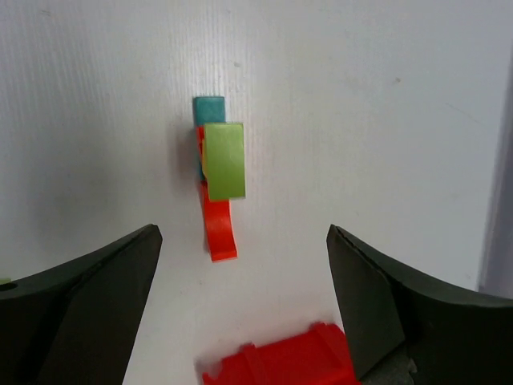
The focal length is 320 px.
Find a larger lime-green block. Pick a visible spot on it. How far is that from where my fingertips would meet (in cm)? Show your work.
Where the fingertips would meet: pixel (243, 232), depth ≈ 14.9 cm
Larger lime-green block: pixel (223, 136), depth ≈ 20.1 cm
Forward = object depth - fingertip depth = 20.1 - 14.9 = 5.2 cm
Right of the fingertips ≈ -1.5 cm
Down from the fingertips ≈ -5.5 cm
Distance = √(forward² + right² + down²) = √(5.2² + (-1.5)² + (-5.5)²) = 7.7 cm
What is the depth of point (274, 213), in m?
0.33
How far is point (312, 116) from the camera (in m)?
0.32
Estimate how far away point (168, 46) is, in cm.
26.6
